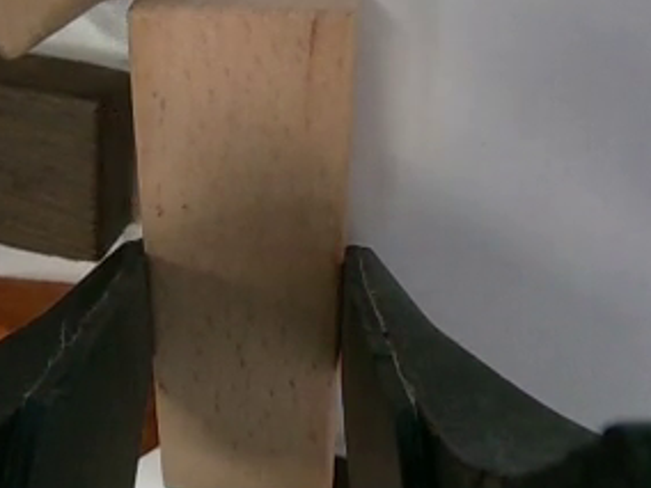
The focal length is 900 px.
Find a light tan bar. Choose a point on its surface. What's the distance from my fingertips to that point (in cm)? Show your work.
Where the fingertips would meet: at (247, 267), depth ≈ 14.9 cm
Light tan bar: at (241, 182), depth ≈ 12.8 cm
Ahead = object depth − fingertip depth = 12.8 − 14.9 = -2.1 cm
Right of the fingertips ≈ 0.0 cm
Down from the fingertips ≈ -1.5 cm
Distance = √(ahead² + right² + down²) = √((-2.1)² + 0.0² + (-1.5)²) = 2.6 cm
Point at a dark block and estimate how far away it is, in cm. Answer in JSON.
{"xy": [33, 150], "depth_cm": 14.0}
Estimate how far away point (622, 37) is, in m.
0.129
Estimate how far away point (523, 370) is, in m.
0.154
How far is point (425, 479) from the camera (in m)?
0.057
